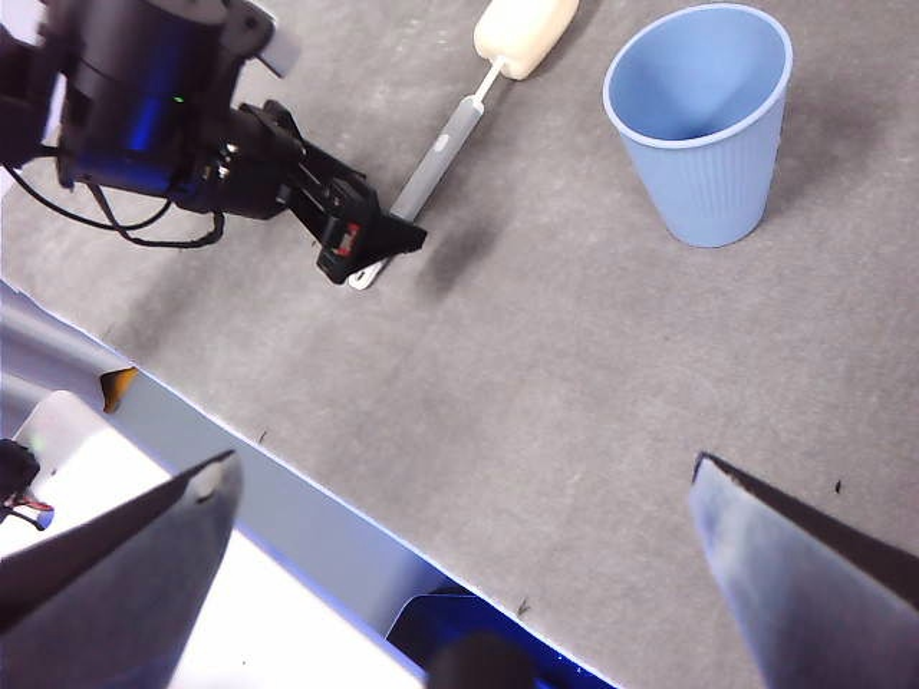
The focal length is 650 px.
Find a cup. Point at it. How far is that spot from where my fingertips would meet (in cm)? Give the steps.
Where the fingertips would meet: pixel (470, 467), depth ≈ 13.4 cm
Cup: pixel (694, 89), depth ≈ 34.9 cm
Ahead = object depth − fingertip depth = 34.9 − 13.4 = 21.5 cm
Right of the fingertips ≈ 12.0 cm
Down from the fingertips ≈ -16.2 cm
Distance = √(ahead² + right² + down²) = √(21.5² + 12.0² + (-16.2)²) = 29.5 cm
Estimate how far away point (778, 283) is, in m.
0.350
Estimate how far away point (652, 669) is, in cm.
30.1
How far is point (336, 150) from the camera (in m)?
0.545
